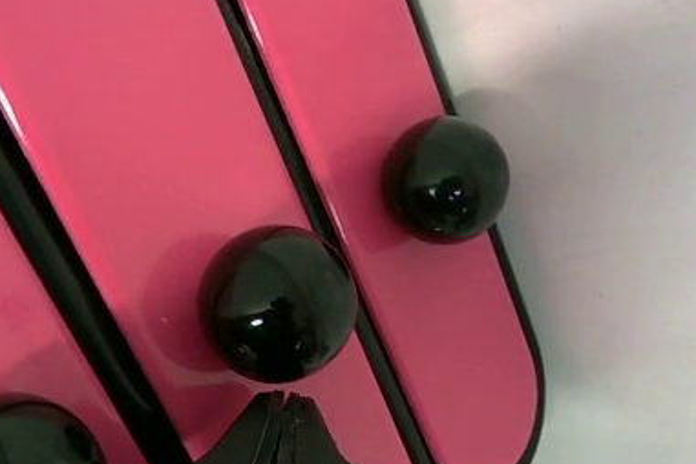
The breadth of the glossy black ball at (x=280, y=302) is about 29 millimeters.
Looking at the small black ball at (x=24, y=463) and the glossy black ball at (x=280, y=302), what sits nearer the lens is the small black ball.
